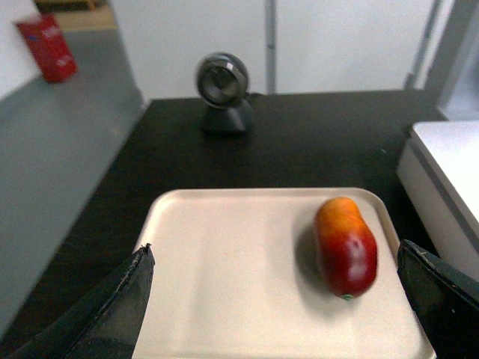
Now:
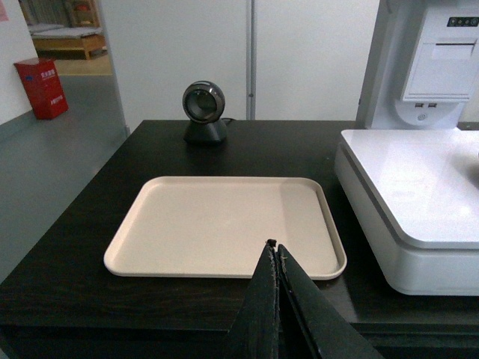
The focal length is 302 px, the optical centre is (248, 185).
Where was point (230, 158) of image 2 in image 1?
[258, 154]
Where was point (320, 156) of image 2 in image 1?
[374, 149]
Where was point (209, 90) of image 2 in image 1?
[229, 67]
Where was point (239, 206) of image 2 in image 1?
[277, 233]
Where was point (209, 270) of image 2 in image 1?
[244, 346]
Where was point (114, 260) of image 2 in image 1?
hidden
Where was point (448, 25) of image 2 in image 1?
out of view
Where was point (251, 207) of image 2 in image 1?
[292, 236]
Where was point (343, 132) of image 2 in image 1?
[416, 128]
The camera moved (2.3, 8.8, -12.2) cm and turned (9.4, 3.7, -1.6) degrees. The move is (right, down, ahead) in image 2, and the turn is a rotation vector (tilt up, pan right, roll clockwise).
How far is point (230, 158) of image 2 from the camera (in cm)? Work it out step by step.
Match in image 1: (258, 154)
Lens distortion: small
Without the rotation = (258, 154) rotated by (-9.4, -3.7, 1.6) degrees = (239, 204)
Shift in y = 204 - 158 = 46 px
Pixels from centre = 204 - 185 = 19 px
Depth = (focal length * move down - pixels from centre * move ahead) / shift = (302 * 8.8 - 19 * (-12.2)) / 46 = (2657.6 - (-231.8)) / 46 = 2889.4 / 46 = 62.8 cm
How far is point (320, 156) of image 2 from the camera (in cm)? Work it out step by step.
Match in image 1: (374, 149)
Lens distortion: small
Without the rotation = (374, 149) rotated by (-9.4, -3.7, 1.6) degrees = (351, 202)
Shift in y = 202 - 156 = 46 px
Pixels from centre = 202 - 185 = 17 px
Depth = (focal length * move down - pixels from centre * move ahead) / shift = (302 * 8.8 - 17 * (-12.2)) / 46 = (2657.6 - (-207.4)) / 46 = 2865 / 46 = 62.3 cm
